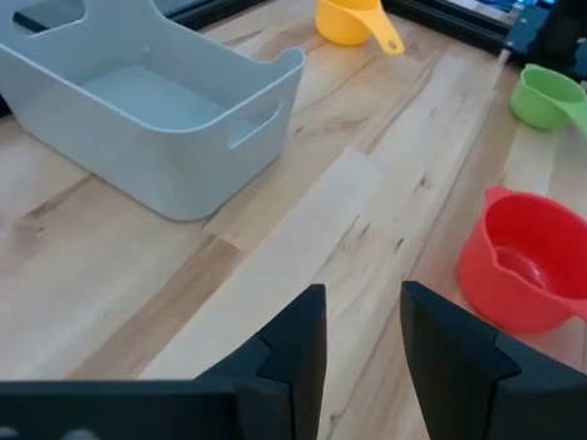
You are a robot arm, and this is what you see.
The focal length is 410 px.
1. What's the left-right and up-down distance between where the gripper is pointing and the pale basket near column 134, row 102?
left 174 mm, up 40 mm
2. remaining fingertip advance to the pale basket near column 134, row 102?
266 mm
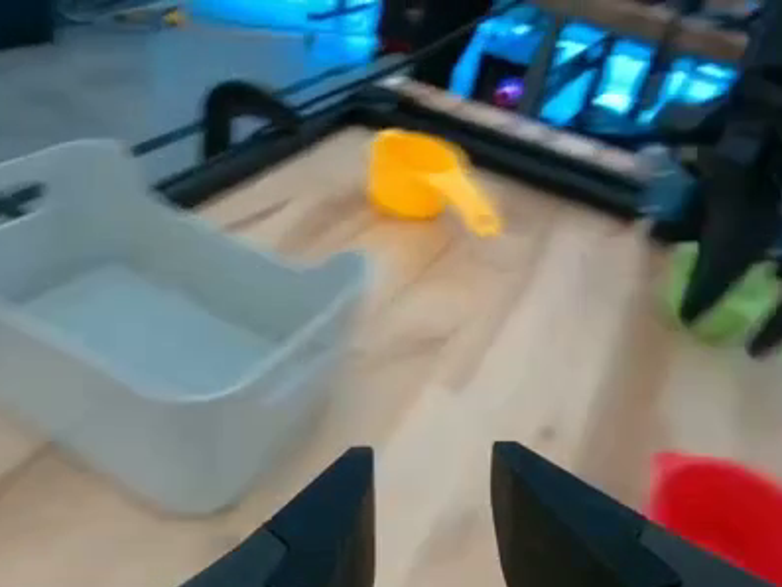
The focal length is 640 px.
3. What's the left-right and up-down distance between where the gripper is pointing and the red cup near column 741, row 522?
right 159 mm, down 114 mm
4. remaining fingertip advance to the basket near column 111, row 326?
251 mm
